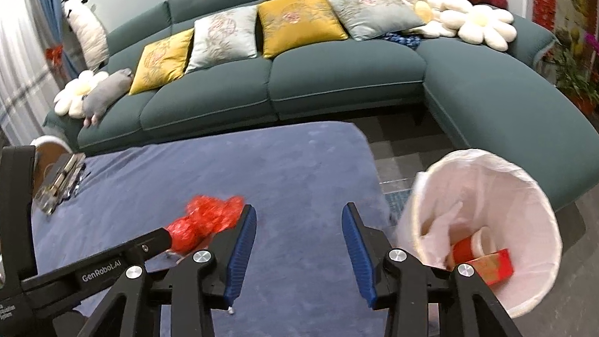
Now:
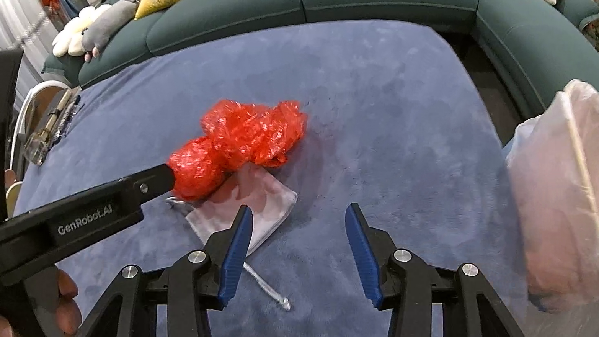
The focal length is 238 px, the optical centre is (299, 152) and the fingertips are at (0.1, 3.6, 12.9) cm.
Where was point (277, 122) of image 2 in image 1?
[227, 210]
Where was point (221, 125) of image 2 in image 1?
[196, 211]
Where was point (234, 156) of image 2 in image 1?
[204, 228]
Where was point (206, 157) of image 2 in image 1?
[188, 228]
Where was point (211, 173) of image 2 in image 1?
[191, 237]
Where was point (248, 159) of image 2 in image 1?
[211, 230]
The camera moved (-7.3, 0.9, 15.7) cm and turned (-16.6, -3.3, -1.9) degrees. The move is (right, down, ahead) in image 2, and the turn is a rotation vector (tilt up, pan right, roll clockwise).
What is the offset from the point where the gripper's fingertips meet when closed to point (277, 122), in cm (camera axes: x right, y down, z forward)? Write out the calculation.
In image 1: (227, 210)
Lens distortion: too large to triangulate
Depth ≈ 20.9 cm
Right of the camera = (x − centre x) × depth / focal length = (277 − 299) × 20.9 / 238 = -1.9 cm
Down from the camera = (y − centre y) × depth / focal length = (122 − 152) × 20.9 / 238 = -2.6 cm
From the fingertips = (right, down, depth) − fingertips = (-1.9, -2.6, 20.9) − (0.1, 3.6, 12.9) = (-2.0, -6.2, 8.0) cm
Would closing now pinch that exact spot? no
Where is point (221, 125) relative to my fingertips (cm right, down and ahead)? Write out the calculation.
In image 1: (196, 211)
Lens distortion: too large to triangulate
Depth ≈ 19.5 cm
Right of the camera ≈ -6.6 cm
Down from the camera ≈ -2.4 cm
From the fingertips = (right, down, depth) − fingertips = (-6.6, -2.4, 19.5) − (0.1, 3.6, 12.9) = (-6.7, -6.0, 6.6) cm
Would closing now pinch that exact spot? no
